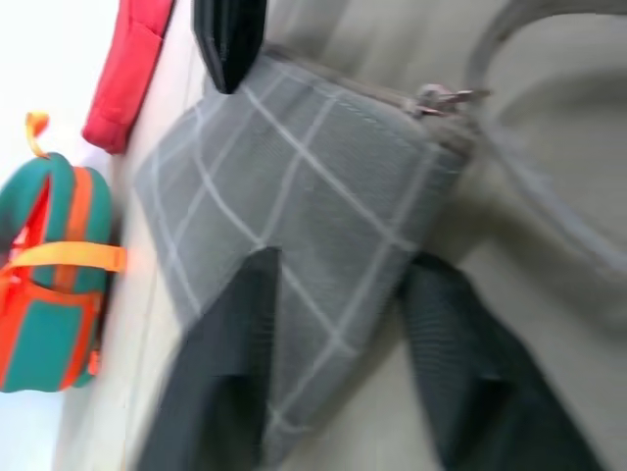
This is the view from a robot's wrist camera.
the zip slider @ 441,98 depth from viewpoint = 10 centimeters
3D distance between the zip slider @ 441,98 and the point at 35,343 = 41 centimeters
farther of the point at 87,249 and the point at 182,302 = the point at 87,249
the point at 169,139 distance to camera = 22 centimeters
